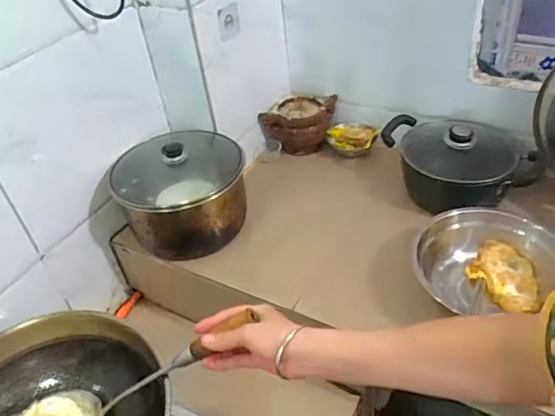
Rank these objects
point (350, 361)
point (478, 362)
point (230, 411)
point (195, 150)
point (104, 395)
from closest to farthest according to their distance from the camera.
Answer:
point (478, 362), point (350, 361), point (104, 395), point (230, 411), point (195, 150)

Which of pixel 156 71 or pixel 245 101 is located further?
pixel 245 101

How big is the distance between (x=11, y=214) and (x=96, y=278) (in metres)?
0.225

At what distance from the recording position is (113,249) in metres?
0.974

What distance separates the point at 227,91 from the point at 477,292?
0.579 meters

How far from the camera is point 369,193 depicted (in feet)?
3.383

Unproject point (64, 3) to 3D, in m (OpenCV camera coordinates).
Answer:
(-0.311, -0.299, 0.724)

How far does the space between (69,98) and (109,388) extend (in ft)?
1.461

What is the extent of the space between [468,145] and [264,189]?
16.74 inches

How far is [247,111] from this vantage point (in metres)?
1.059

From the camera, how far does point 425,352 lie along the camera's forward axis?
49.0cm

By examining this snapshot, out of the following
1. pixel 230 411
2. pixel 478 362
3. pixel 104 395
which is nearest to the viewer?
pixel 478 362

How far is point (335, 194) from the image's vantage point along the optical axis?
3.484 ft

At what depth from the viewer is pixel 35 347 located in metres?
0.695

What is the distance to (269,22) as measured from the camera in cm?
102.8

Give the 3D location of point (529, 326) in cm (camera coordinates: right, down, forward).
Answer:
(22.2, 10.4, 44.6)

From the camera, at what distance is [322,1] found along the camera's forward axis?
1019 millimetres

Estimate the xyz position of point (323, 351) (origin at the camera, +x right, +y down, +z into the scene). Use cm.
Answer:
(4.8, 14.8, 53.2)

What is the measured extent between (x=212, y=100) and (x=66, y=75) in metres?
0.271

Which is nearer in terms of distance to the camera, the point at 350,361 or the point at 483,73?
the point at 350,361

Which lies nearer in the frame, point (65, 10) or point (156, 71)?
point (65, 10)

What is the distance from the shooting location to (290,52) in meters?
1.146

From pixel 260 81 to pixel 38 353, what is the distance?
670mm
